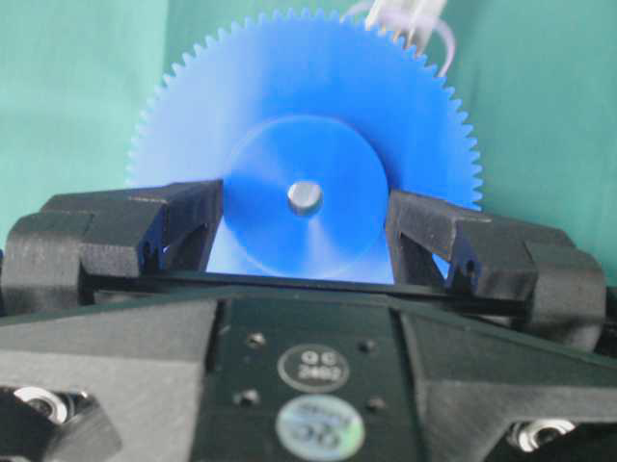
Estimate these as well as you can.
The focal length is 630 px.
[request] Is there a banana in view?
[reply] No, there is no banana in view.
[request] Which has the lower depth value, pixel <37, 319> or the gear at <308, 168>?
[reply] That would be pixel <37, 319>.
[request] Depth-wise, pixel <179, 407> or pixel <137, 19>: which comes first?
[reply] Pixel <179, 407> is in front.
[request] From the gear at <308, 168>, how far is pixel <173, 431>?
[reply] Best guess: 10.7 cm.
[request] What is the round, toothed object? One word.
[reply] Gear
[request] Estimate the distance from the camera to pixel <567, 118>.
[reply] It's 32.7 cm away.
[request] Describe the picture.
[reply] A dark robot gripper is positioned over a large blue gear with a metal pin at its center, against a green surface, with a whitish object partly visible at the top edge.
